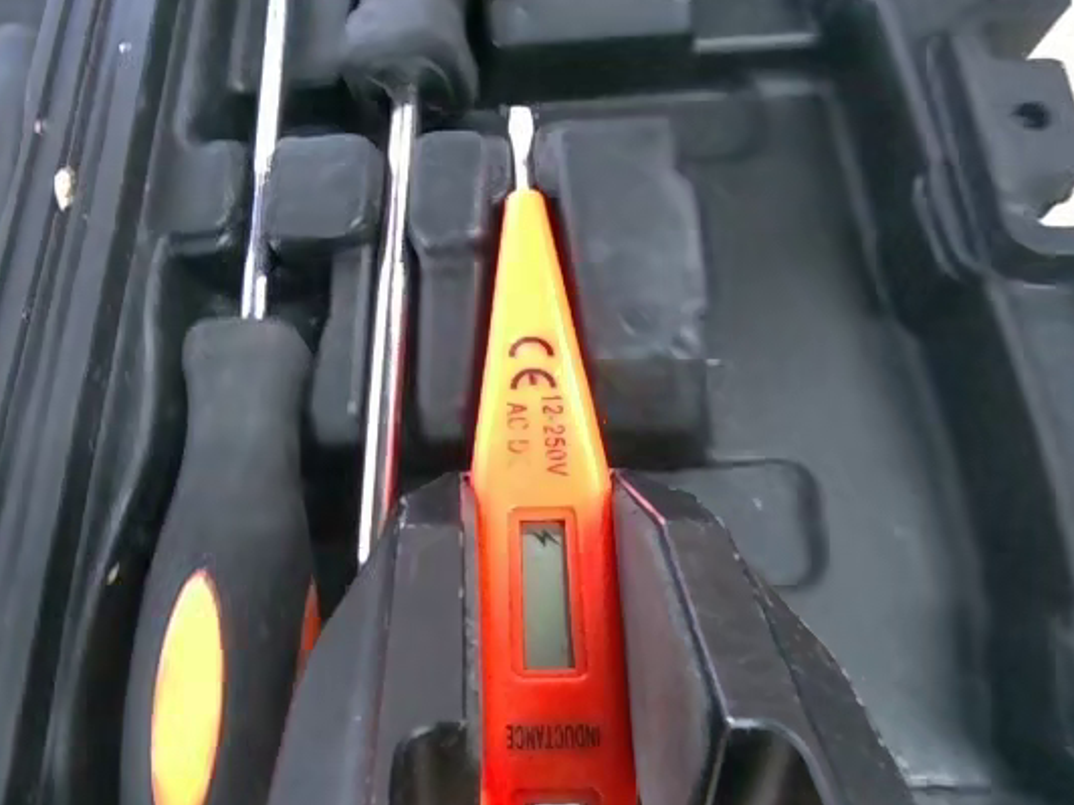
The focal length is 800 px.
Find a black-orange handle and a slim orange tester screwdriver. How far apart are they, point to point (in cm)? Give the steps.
Black-orange handle: pixel (202, 660), depth ≈ 9.5 cm
Slim orange tester screwdriver: pixel (525, 434), depth ≈ 9.4 cm
Gap across the image ≈ 4.7 cm
Depth gap = 9.5 - 9.4 = 0.1 cm
Straight-line distance = √(gap across the image² + depth gap²) = √(4.7² + 0.1²) = 4.7 cm
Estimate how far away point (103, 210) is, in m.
0.118
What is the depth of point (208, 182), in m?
0.124
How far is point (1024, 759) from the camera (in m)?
0.098
